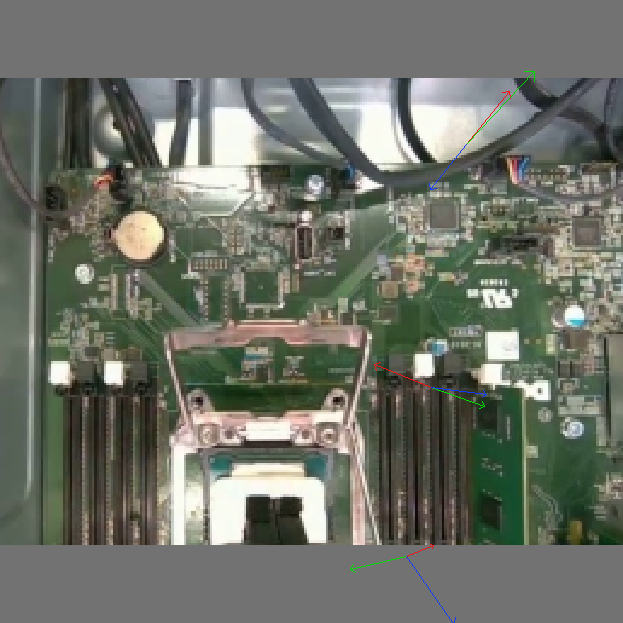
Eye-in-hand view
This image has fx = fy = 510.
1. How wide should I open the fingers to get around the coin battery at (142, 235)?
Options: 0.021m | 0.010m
0.021m
